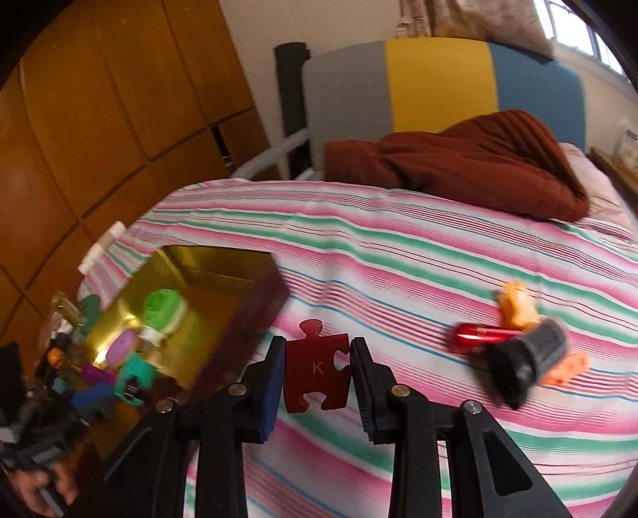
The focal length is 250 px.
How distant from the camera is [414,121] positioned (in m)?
0.676

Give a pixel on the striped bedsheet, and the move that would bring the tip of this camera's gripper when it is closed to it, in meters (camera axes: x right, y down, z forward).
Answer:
(399,255), offset (0.093, -0.063, 0.143)

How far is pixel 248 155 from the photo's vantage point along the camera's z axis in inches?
49.54

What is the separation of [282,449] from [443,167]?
0.402m

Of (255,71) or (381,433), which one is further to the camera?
(255,71)

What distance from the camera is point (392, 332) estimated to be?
8.28 inches

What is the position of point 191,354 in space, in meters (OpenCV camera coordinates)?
(-0.145, 0.088, 0.248)

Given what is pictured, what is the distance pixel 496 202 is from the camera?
0.277 meters

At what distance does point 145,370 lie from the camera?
0.221 meters

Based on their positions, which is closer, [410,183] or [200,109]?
[410,183]

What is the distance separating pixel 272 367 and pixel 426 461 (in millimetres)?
68

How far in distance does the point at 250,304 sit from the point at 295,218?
0.209m

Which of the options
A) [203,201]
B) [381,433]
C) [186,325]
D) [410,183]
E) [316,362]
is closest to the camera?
[381,433]

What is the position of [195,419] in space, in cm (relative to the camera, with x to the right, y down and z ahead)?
(-4.0, 4.7, 6.4)

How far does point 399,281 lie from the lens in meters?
0.248

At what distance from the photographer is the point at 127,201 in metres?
0.759

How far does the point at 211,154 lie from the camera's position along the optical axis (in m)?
1.065

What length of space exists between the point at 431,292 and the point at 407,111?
0.761 metres
